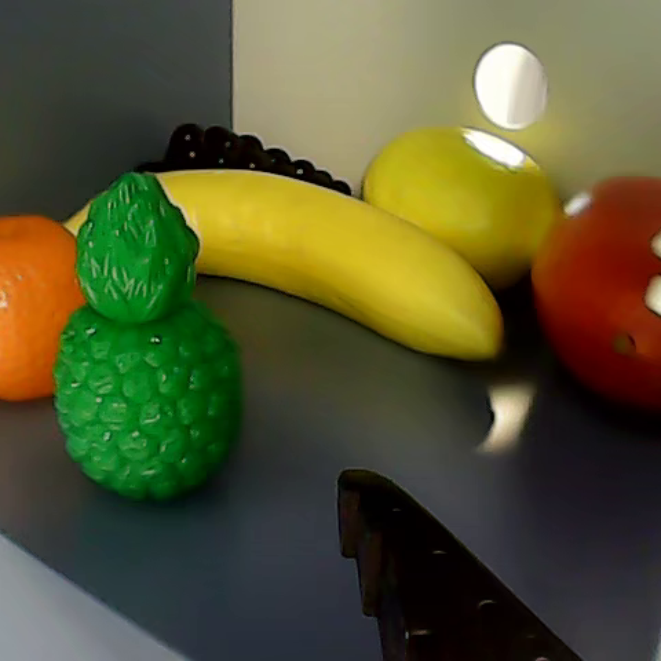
<question>For a loop over y counting up from 0 in top-left-origin pixel coordinates, which is reached first, the yellow banana or the green pineapple?</question>
<answer>the yellow banana</answer>
<question>Suppose a robot must pull the yellow-green fruit @ (463,185), not push it, so it lines up with the image centre. Which side of the yellow-green fruit @ (463,185) should the gripper hold, right or left?</question>
<answer>left</answer>
<question>If you rotated this photo by 180 degrees, would the green pineapple be the lower of the two, compared with the yellow banana?</question>
<answer>no</answer>
<question>If they were matching objects, which would take up fewer pixels in this wrist-camera shot, the green pineapple or the yellow banana?</question>
<answer>the yellow banana</answer>
<question>Moving the yellow banana only sideways to close the gap with the yellow-green fruit @ (463,185), does it go left or right?</question>
<answer>right</answer>
<question>If a point cloud filter discards everything beyond a cutoff distance, which of the yellow-green fruit @ (463,185) or the green pineapple could survive while the other is cut?</question>
<answer>the green pineapple</answer>
